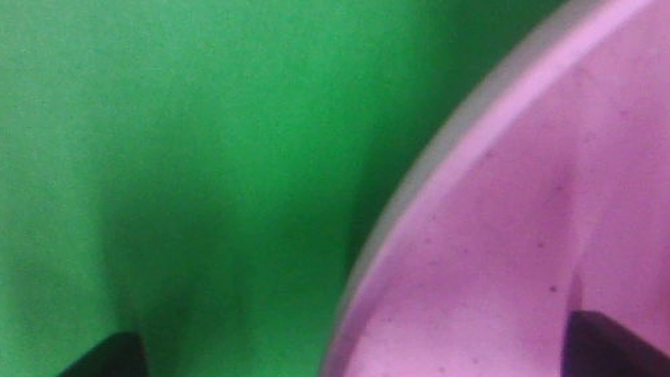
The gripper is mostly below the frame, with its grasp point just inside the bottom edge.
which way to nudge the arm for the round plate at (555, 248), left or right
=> right
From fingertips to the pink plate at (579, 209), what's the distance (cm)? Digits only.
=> 5.0
